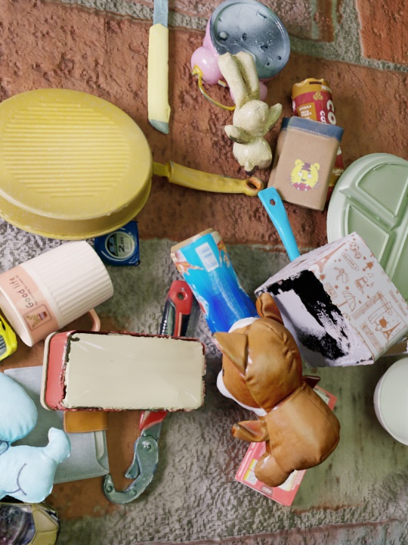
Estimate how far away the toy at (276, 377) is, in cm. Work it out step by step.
Opposite edges: (232, 328), (307, 469)
Actual size: about 18.5 cm
Size in the image = sqrt((307 - 232)^2 + (469 - 328)^2) = 160 px
Focal length: about 690 px
Depth = focal length * actual size / size in the image = 690 * 18.5 / 160 = 79.8 cm
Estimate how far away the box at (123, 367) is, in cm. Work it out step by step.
Opposite edges: (42, 371), (206, 372)
Actual size: about 17.9 cm
Size in the image = sqrt((206 - 42)^2 + (372 - 371)^2) = 164 px
Depth = focal length * actual size / size in the image = 690 * 17.9 / 164 = 75.3 cm
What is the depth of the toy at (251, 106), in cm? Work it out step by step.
Opposite edges: (241, 51), (252, 171)
Actual size: about 15.7 cm
Size in the image = sqrt((252 - 241)^2 + (171 - 51)^2) = 121 px
Depth = focal length * actual size / size in the image = 690 * 15.7 / 121 = 89.5 cm
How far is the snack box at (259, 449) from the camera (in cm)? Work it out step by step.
Opposite edges: (317, 385), (266, 497)
Actual size: about 15.7 cm
Size in the image = sqrt((317 - 266)^2 + (497 - 385)^2) = 123 px
Depth = focal length * actual size / size in the image = 690 * 15.7 / 123 = 88.1 cm
